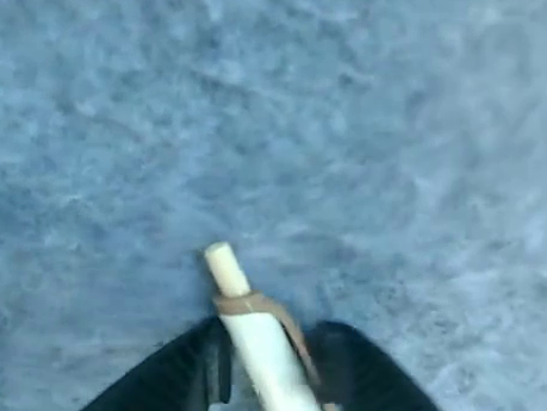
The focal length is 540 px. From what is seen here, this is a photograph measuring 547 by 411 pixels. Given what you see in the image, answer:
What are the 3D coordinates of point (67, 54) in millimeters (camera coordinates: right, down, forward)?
(-38, -28, 101)

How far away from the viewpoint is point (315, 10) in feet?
0.327

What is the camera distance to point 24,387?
0.120 m

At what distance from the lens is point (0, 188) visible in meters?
0.108

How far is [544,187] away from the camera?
11.0 cm

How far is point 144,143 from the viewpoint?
106mm

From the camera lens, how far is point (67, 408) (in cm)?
12.1

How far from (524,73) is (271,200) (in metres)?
0.054

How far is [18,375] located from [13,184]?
0.044 meters

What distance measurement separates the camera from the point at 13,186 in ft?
0.353

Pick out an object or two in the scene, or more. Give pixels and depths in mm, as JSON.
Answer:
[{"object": "cream stick", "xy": [265, 390], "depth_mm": 115}]

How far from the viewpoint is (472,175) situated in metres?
0.109

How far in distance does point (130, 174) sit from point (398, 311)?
6.4 centimetres

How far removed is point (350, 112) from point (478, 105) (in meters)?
0.025

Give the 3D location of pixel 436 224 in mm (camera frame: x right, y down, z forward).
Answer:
(34, 4, 112)
